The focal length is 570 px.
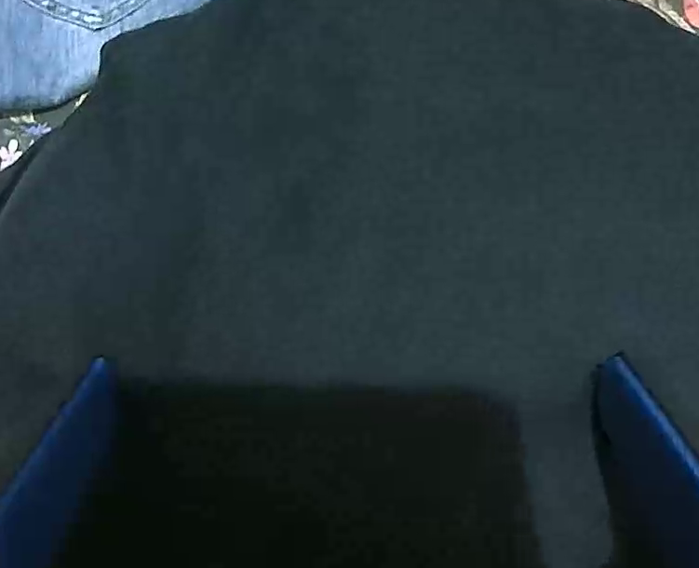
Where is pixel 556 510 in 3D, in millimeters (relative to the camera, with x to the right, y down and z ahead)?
(42, 48, 107)

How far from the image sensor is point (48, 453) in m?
0.081

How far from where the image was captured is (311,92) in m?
0.140

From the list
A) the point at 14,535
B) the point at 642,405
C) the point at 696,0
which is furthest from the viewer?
the point at 696,0

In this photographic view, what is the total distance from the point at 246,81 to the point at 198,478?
0.101 metres

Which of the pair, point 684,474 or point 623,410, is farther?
point 623,410

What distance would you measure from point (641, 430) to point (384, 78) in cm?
10.2

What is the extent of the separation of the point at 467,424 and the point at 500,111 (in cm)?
7.6

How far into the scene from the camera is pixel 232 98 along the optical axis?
14.3 cm

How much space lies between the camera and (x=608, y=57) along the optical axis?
14.7 centimetres

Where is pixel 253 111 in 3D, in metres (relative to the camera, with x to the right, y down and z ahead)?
(-0.025, -0.044, 0.141)

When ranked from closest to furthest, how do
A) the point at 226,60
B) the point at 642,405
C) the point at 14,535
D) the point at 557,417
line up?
the point at 14,535, the point at 642,405, the point at 557,417, the point at 226,60

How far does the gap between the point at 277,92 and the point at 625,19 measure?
0.118 metres

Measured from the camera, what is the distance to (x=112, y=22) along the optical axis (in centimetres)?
27.4

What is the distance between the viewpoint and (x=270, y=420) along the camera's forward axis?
0.118 meters

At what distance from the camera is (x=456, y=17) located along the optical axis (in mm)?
149

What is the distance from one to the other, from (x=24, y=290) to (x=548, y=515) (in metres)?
0.133

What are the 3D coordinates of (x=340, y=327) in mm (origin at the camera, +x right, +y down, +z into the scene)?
(-2, 9, 124)

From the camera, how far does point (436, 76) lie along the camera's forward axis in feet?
0.455

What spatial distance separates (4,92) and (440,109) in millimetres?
245

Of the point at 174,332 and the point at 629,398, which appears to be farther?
the point at 174,332

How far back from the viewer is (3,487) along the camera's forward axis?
68mm

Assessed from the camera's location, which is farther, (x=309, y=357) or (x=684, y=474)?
(x=309, y=357)
